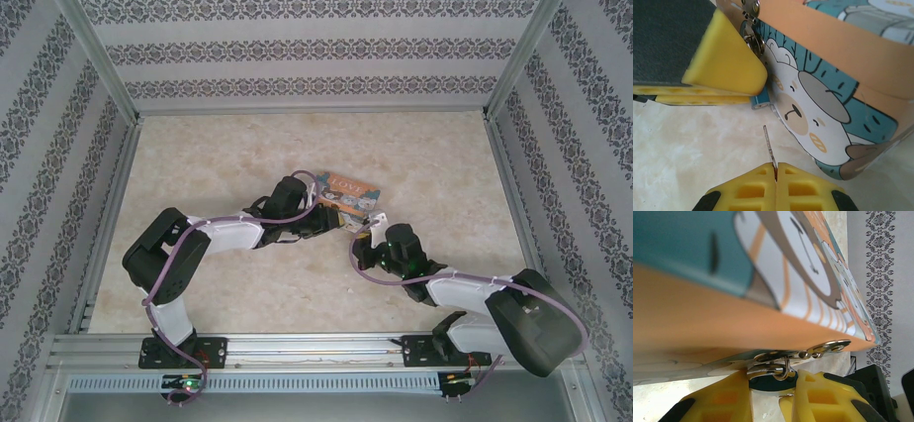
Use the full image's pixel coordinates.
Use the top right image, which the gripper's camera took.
sensor-to-pixel <667, 117> distance (centimeters): 23.5
pixel <723, 132> z distance from camera (centimeters): 19.2
pixel <670, 11> camera depth (centimeters): 6.7
